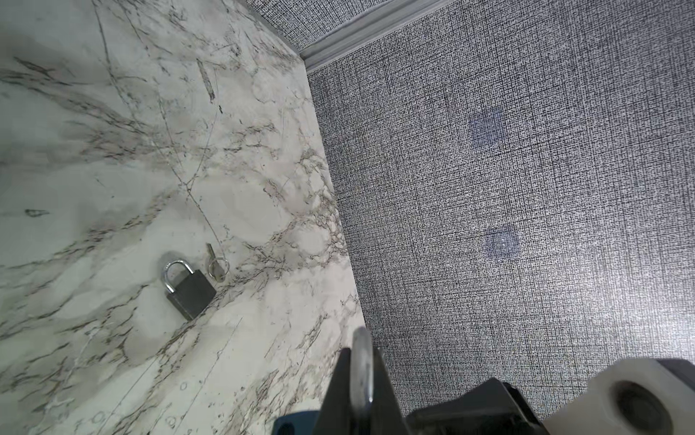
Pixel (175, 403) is 0 mm above the tabletop.
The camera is 232 mm above the tabletop.
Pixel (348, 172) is 22 mm above the tabletop.
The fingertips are 189 mm off the tabletop.
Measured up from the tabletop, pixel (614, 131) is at 549 mm.
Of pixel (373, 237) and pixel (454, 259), pixel (454, 259) is higher.
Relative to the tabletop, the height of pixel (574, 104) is 495 mm.
